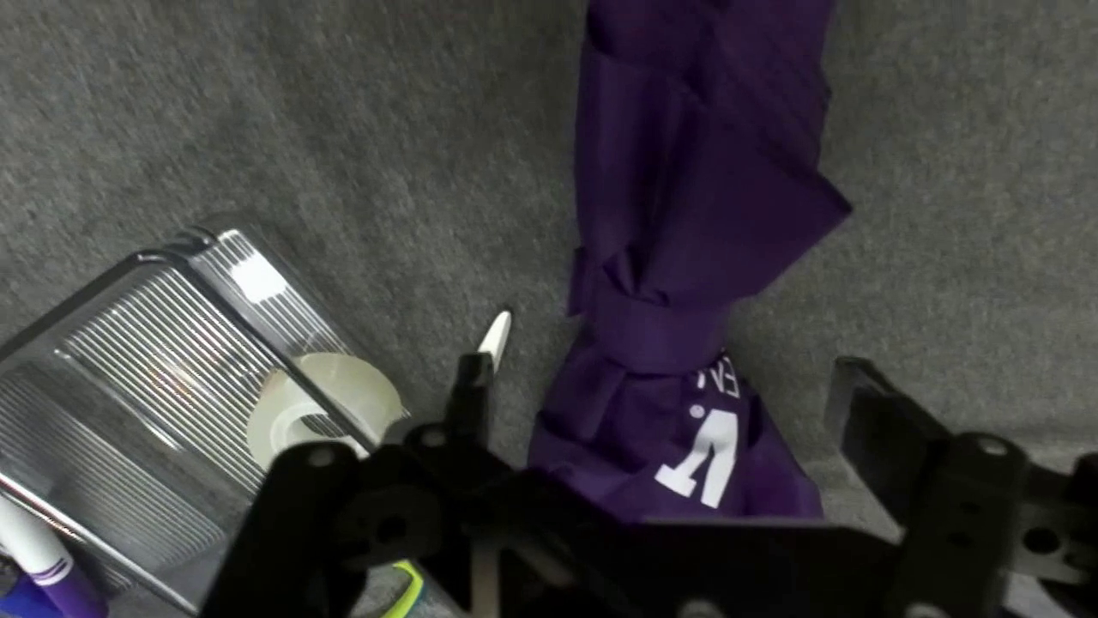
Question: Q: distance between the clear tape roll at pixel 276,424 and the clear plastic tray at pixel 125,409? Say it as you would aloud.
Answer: seven centimetres

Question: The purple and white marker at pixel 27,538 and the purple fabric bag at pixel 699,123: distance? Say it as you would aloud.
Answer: thirty centimetres

